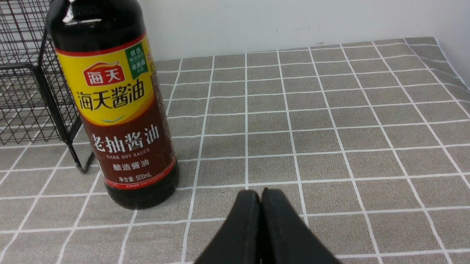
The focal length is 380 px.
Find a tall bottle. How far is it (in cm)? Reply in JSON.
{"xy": [96, 27], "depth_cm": 23.3}
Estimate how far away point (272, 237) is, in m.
0.086
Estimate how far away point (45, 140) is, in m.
0.448
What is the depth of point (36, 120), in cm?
47.9
